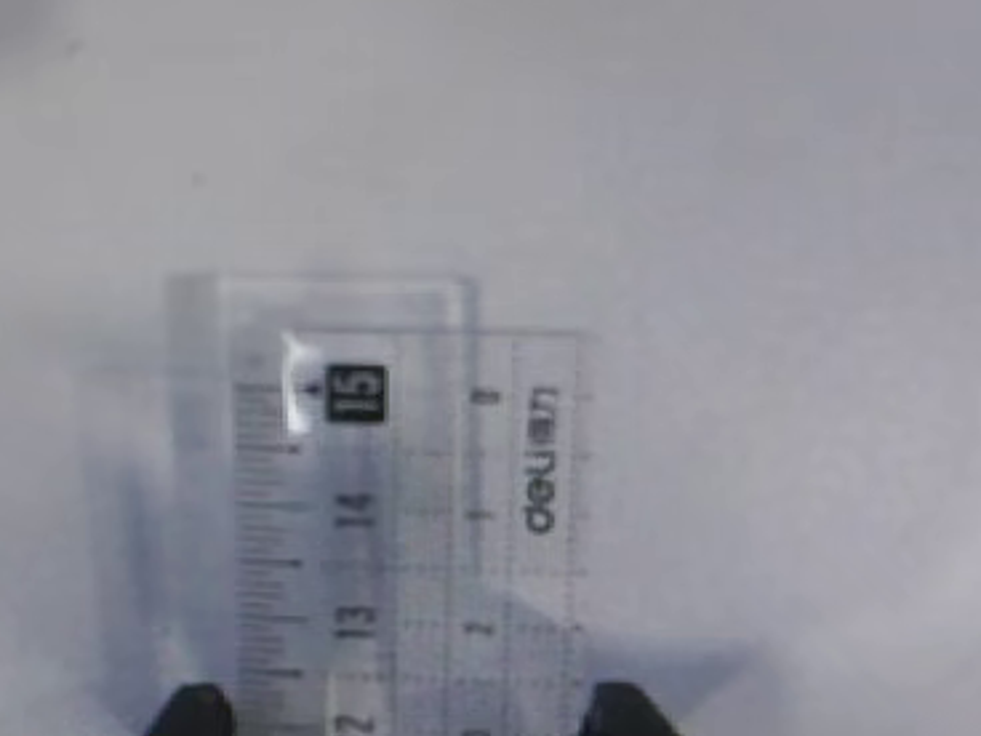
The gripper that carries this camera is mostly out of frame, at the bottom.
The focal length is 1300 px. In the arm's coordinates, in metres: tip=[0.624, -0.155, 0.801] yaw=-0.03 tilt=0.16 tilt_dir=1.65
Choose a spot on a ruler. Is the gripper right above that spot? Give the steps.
Ruler: pixel (409, 460)
Spot straight below the gripper: (398, 722)
Offset right in the picture ≈ 0.001 m
Offset up in the picture ≈ 0.024 m
Picture right, in the arm's axes = (cos(yaw), sin(yaw)) = (cos(-0.03), sin(-0.03)) = (1.000, -0.030)
Picture up, in the arm's axes = (-sin(yaw), cos(yaw)) = (0.030, 1.000)
Move = offset right * picture right + offset up * picture up = 0.001 * (1.000, -0.030) + 0.024 * (0.030, 1.000) = (0.002, 0.024) m
Goal = tip + move = (0.624, -0.155) + (0.002, 0.024) = (0.626, -0.131) m
Length of the move = sqrt(0.002^2 + 0.024^2) = 0.024 m
Lined up (within 0.02 m)? 0.024 >= 0.02, so no
